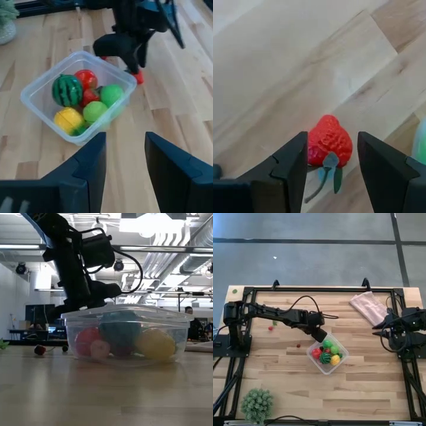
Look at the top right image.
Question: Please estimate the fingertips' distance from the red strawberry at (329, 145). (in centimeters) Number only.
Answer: 1.4

